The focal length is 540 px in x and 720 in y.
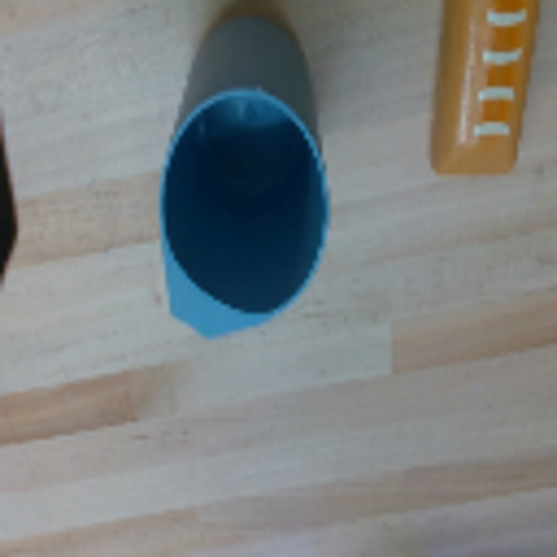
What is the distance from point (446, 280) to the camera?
37.3 cm

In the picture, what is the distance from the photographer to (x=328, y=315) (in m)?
0.383

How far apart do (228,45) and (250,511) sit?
29.7cm

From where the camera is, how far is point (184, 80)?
32.1cm

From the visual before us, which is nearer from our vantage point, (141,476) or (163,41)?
(163,41)

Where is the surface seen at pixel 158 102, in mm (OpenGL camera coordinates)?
(-73, 79, -326)

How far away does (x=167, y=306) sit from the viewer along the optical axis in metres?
0.378

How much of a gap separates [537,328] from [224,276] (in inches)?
9.60

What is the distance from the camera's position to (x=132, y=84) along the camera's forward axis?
0.322 metres

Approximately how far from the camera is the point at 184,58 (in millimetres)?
317

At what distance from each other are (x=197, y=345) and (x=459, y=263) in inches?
7.43

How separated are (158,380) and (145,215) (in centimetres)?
10.1

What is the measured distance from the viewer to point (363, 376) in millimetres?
403

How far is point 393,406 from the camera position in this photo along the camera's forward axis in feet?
1.356

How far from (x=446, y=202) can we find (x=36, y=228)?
26.8 cm

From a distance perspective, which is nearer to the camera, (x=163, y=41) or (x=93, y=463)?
(x=163, y=41)

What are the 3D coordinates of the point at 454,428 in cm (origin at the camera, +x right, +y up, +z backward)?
(13.7, -8.9, -42.2)

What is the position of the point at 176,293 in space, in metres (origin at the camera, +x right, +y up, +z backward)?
(-0.052, -0.006, -0.273)

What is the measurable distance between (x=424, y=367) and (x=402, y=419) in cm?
3.9

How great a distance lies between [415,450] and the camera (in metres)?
0.430
